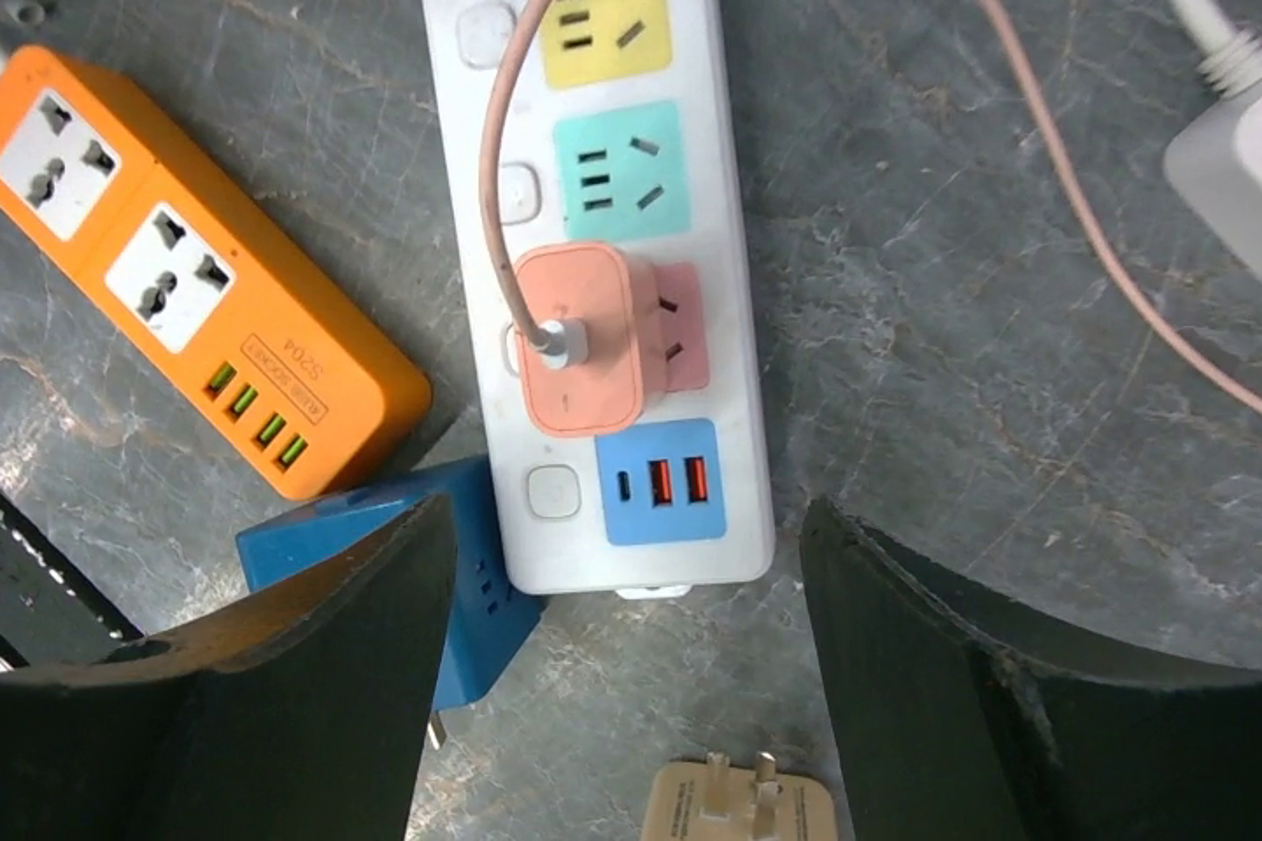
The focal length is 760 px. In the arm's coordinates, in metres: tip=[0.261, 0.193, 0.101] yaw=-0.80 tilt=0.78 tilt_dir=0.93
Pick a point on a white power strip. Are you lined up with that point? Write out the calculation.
White power strip: at (637, 508)
Where the gripper would land, going straight down: (665, 457)
Error right in the picture ~ -0.009 m
Error up in the picture ~ -0.015 m
Picture right, in the arm's axes = (cos(yaw), sin(yaw)) = (cos(-0.80), sin(-0.80)) = (0.697, -0.717)
Picture up, in the arm's axes = (-sin(yaw), cos(yaw)) = (0.717, 0.697)
Move = error right * picture right + error up * picture up = -0.009 * (0.697, -0.717) + (-0.015) * (0.717, 0.697) = (-0.017, -0.004) m
Goal = tip + move = (0.261, 0.193) + (-0.017, -0.004) = (0.244, 0.189) m
Distance to move = sqrt((-0.017)**2 + (-0.004)**2) = 0.017 m
Lined up (within 0.02 m)? 0.017 < 0.02, so yes
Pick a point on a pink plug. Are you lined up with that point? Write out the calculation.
Pink plug: at (586, 284)
Where the gripper would land, going straight down: (665, 457)
Error right in the picture ~ -0.013 m
Error up in the picture ~ 0.044 m
Picture right, in the arm's axes = (cos(yaw), sin(yaw)) = (cos(-0.80), sin(-0.80)) = (0.697, -0.717)
Picture up, in the arm's axes = (-sin(yaw), cos(yaw)) = (0.717, 0.697)
Move = error right * picture right + error up * picture up = -0.013 * (0.697, -0.717) + 0.044 * (0.717, 0.697) = (0.022, 0.040) m
Goal = tip + move = (0.261, 0.193) + (0.022, 0.040) = (0.283, 0.233) m
Distance to move = sqrt(0.022**2 + 0.040**2) = 0.046 m
Lined up (within 0.02 m)? 0.046 >= 0.02, so no
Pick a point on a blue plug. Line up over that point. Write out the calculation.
Blue plug: at (286, 544)
Where the gripper would land, going straight down: (665, 457)
Error right in the picture ~ -0.098 m
Error up in the picture ~ -0.021 m
Picture right, in the arm's axes = (cos(yaw), sin(yaw)) = (cos(-0.80), sin(-0.80)) = (0.697, -0.717)
Picture up, in the arm's axes = (-sin(yaw), cos(yaw)) = (0.717, 0.697)
Move = error right * picture right + error up * picture up = -0.098 * (0.697, -0.717) + (-0.021) * (0.717, 0.697) = (-0.083, 0.056) m
Goal = tip + move = (0.261, 0.193) + (-0.083, 0.056) = (0.178, 0.249) m
Distance to move = sqrt((-0.083)**2 + 0.056**2) = 0.100 m
Already lined up (within 0.02 m)? 0.100 >= 0.02, so no
